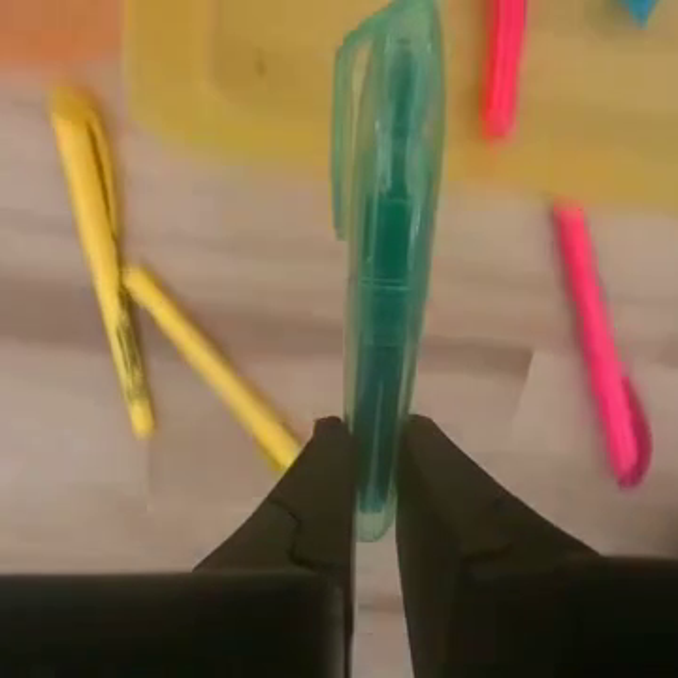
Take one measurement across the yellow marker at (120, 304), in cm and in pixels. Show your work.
Real span ≈ 13.4 cm
Opposite edges: (70, 88), (150, 431)
Apparent span = √((150 − 70)² + (431 − 88)²) = 352 px
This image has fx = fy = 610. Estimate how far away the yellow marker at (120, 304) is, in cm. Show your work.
Distance = focal length × real span ÷ apparent span = 610 × 13.4 ÷ 352 = 23.2 cm
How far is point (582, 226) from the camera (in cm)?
22.2
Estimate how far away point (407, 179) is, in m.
0.094
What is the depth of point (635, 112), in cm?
20.8
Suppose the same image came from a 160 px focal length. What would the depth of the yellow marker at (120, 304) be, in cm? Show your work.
Distance = focal length × real span ÷ apparent span = 160 × 13.4 ÷ 352 = 6.1 cm
